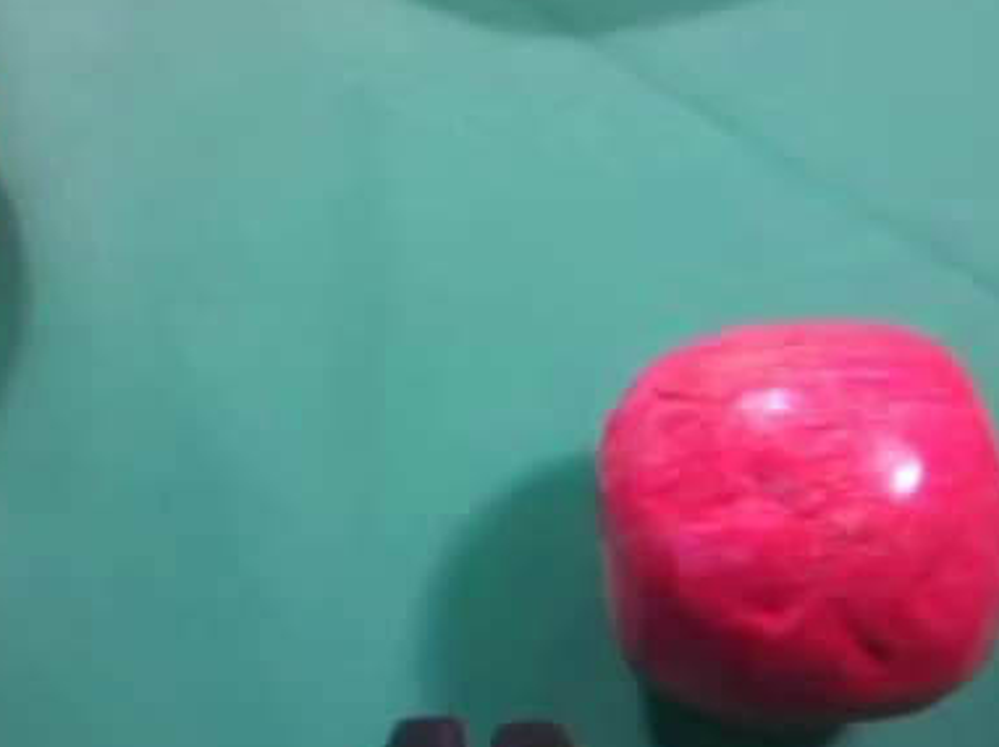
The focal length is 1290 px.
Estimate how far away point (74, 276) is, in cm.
31.1
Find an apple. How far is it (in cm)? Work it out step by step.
Pixel: (803, 483)
Edge pixels: (806, 323), (806, 719)
Apparent size = 719 - 323 = 396 px
Actual size ~ 6.9 cm
Depth = focal length * actual size / apparent size = 1290 * 6.9 / 396 = 22.5 cm
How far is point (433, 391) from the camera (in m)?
0.298
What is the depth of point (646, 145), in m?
0.313
